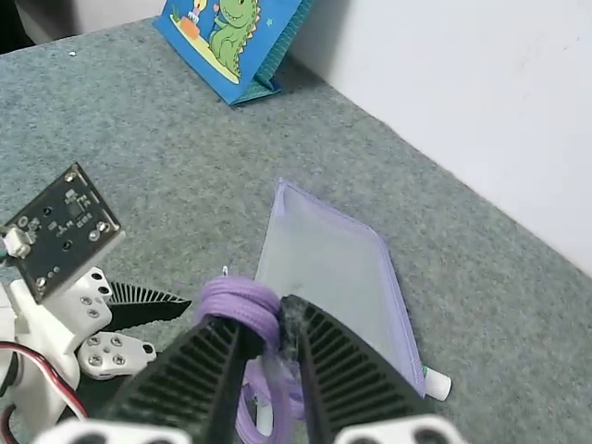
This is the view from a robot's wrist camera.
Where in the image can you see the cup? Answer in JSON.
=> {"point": null}
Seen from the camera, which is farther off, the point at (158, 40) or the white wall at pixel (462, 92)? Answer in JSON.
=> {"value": "point at (158, 40)"}
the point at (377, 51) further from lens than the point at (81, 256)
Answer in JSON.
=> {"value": true}
